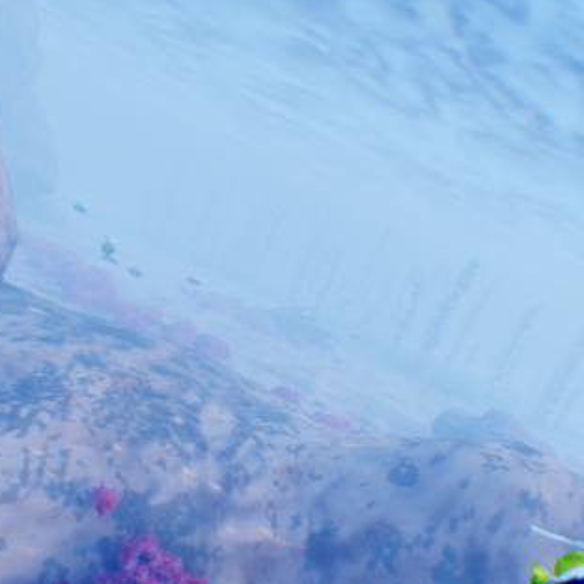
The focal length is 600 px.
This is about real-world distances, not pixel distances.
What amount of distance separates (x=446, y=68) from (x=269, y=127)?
32.2 meters

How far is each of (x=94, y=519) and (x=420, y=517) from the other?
4.03 metres

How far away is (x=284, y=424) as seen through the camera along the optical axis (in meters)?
9.95

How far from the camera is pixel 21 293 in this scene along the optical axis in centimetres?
1217

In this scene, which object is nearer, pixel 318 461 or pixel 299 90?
pixel 318 461

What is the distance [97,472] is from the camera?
7.06 metres

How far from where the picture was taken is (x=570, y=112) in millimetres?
22968

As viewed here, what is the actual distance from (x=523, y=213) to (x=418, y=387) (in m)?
16.2

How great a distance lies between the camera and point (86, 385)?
8450 millimetres

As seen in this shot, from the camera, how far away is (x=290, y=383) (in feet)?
72.8

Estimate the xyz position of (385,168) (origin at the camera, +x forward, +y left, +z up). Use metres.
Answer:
(49.83, -7.34, 9.13)

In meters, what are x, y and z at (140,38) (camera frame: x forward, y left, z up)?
(42.39, 9.86, 15.87)

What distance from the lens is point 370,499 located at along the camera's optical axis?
769cm

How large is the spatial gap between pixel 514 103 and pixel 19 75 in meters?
28.1

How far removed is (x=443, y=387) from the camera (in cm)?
3540

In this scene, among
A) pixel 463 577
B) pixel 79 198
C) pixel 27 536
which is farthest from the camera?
pixel 79 198

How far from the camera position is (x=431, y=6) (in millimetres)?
19915

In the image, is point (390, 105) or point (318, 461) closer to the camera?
point (318, 461)

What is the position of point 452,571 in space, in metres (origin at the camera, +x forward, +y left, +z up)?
(6.63, -1.91, -3.34)

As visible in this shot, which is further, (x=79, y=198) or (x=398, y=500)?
(x=79, y=198)

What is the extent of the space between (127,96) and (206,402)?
74.5 metres

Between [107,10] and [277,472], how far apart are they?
37.5m

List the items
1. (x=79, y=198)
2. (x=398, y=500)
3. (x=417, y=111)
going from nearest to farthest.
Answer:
(x=398, y=500) → (x=417, y=111) → (x=79, y=198)
